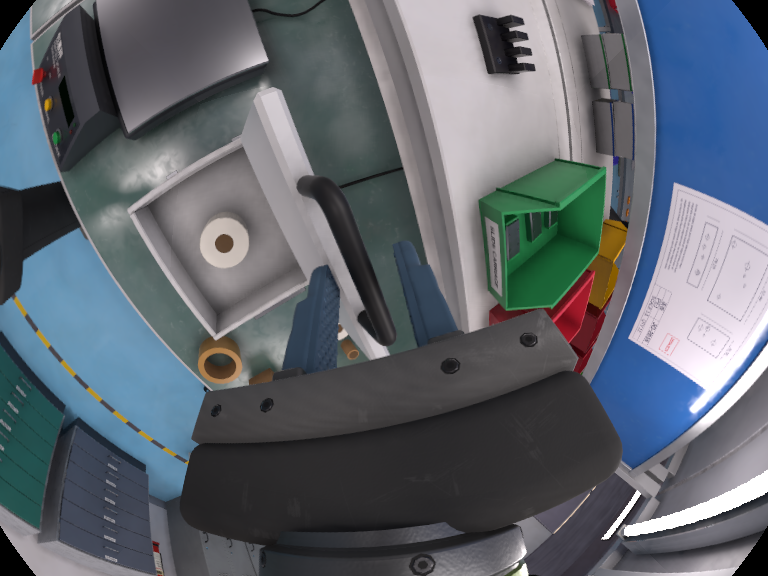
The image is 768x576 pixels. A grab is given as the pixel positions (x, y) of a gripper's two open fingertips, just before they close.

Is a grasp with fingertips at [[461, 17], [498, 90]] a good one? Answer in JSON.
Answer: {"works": false, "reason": "slips"}

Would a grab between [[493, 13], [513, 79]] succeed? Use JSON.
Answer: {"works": true}

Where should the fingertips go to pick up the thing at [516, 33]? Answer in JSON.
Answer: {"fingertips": [[484, 10], [516, 78]]}

